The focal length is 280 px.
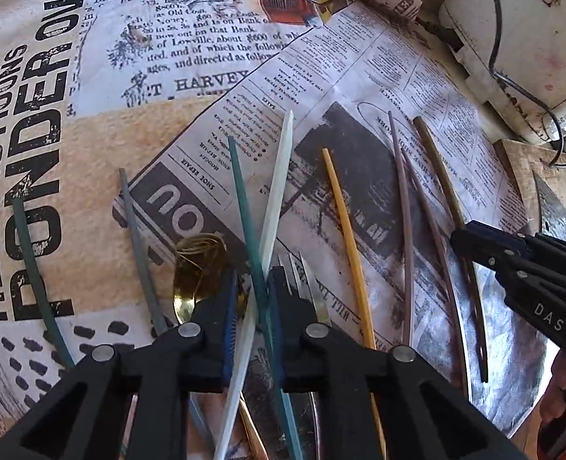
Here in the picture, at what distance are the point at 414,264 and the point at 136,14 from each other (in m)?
0.271

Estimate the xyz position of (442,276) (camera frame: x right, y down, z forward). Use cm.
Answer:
(11.0, 3.4, 17.1)

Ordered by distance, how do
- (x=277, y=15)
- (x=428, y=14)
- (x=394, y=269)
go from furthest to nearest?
(x=428, y=14) > (x=277, y=15) > (x=394, y=269)

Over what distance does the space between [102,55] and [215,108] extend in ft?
0.312

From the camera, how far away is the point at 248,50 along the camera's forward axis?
0.548 ft

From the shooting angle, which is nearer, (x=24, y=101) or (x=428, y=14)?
(x=24, y=101)

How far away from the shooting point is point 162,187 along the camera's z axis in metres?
0.131

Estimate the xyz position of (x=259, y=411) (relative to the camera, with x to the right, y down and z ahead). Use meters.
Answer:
(-0.009, 0.092, 0.122)

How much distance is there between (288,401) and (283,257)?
0.074 m

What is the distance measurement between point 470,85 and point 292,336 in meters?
0.339

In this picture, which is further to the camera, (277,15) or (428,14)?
(428,14)

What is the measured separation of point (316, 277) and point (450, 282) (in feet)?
0.341

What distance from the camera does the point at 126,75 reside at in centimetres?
13.7

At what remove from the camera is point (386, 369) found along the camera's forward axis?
0.068 m

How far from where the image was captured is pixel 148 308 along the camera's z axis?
0.387 feet

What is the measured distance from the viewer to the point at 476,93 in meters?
0.246

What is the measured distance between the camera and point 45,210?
4.29 inches

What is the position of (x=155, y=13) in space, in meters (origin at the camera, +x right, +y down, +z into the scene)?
(-0.095, -0.165, 0.153)

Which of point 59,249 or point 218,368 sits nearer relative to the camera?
point 218,368

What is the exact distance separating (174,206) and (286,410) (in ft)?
0.379

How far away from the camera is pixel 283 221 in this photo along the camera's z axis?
0.144m

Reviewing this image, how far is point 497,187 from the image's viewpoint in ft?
0.706

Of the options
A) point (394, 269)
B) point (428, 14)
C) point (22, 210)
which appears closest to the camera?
point (22, 210)
